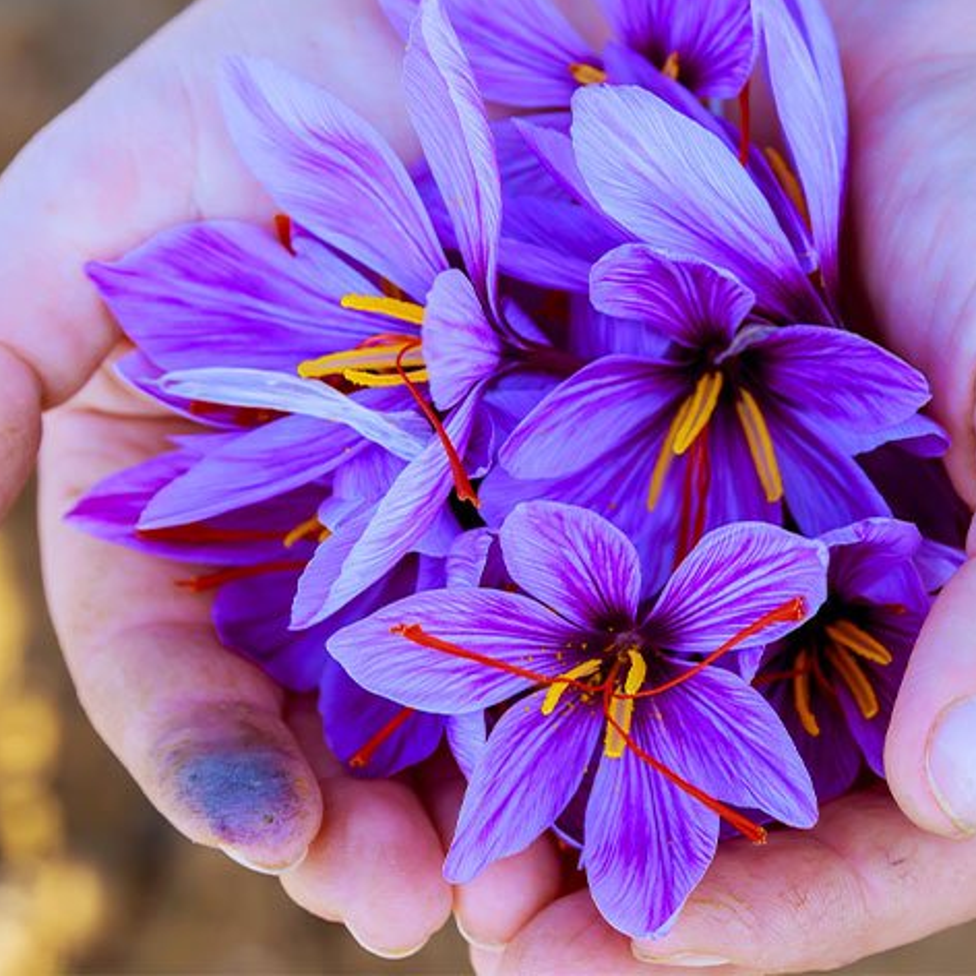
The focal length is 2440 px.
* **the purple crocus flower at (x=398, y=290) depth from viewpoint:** 0.328 m
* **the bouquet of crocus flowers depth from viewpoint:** 0.297 m
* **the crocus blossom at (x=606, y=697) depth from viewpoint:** 0.299 m
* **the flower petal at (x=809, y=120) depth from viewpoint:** 0.313 m
